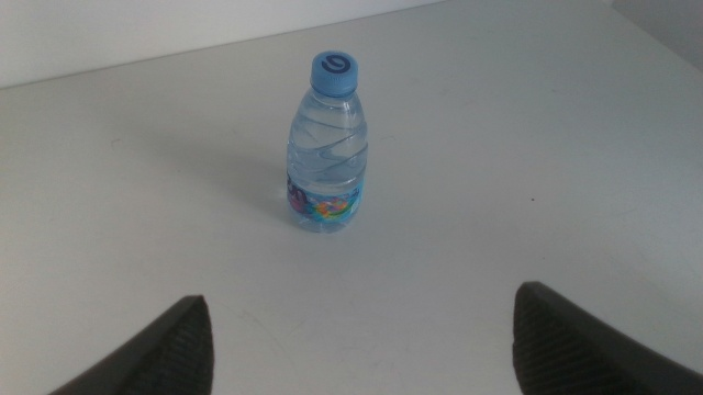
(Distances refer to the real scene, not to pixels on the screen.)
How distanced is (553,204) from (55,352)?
43.8 cm

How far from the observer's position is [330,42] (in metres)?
0.631

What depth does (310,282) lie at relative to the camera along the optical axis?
40.6 cm

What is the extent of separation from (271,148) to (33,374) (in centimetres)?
27.2

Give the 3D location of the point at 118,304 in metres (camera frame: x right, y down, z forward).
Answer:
(-0.177, 0.081, 0.379)

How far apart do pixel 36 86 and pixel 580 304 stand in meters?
0.575

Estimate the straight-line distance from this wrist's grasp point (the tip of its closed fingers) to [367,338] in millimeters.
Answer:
270

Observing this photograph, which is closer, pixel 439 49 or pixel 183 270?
pixel 183 270

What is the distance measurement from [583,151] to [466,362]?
28.8cm

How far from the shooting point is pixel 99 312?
1.227 feet

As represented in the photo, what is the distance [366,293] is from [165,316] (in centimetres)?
31.0

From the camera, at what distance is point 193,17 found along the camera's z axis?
0.562m

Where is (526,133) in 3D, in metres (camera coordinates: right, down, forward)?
(0.193, -0.071, 0.549)

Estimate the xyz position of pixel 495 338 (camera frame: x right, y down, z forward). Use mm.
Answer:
(112, 110, 388)

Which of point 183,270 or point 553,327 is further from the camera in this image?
point 183,270

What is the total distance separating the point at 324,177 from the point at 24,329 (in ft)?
0.798

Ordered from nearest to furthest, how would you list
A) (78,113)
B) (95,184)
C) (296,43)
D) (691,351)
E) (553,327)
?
(553,327) → (691,351) → (95,184) → (78,113) → (296,43)

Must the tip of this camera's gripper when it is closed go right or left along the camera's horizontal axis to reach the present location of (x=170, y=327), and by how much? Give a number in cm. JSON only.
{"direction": "left", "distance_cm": 3.9}

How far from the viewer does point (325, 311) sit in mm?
390

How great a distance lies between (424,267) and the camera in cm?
42.6

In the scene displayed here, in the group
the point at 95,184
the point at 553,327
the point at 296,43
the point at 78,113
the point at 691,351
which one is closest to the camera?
the point at 553,327

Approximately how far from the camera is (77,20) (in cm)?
50.9

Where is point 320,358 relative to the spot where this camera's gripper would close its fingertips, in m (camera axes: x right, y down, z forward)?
(-0.027, 0.087, 0.246)

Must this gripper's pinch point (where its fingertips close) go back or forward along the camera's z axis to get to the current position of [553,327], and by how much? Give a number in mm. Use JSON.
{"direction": "back", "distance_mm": 21}

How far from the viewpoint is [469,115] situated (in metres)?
0.561

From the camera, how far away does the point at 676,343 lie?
0.398m

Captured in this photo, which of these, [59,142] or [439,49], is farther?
[439,49]
